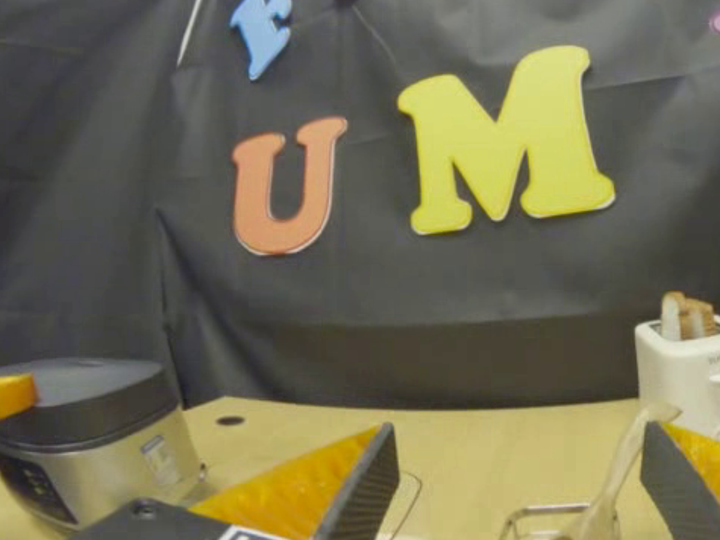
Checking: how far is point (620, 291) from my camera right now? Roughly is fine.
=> 65 cm
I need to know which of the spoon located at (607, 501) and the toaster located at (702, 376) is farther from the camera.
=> The toaster
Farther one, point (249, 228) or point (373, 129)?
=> Point (249, 228)
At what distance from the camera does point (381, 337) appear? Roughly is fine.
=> 91 cm
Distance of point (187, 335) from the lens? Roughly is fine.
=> 126 cm
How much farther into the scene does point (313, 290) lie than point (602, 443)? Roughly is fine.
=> 46 cm
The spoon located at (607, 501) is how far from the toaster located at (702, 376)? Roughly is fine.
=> 26 cm
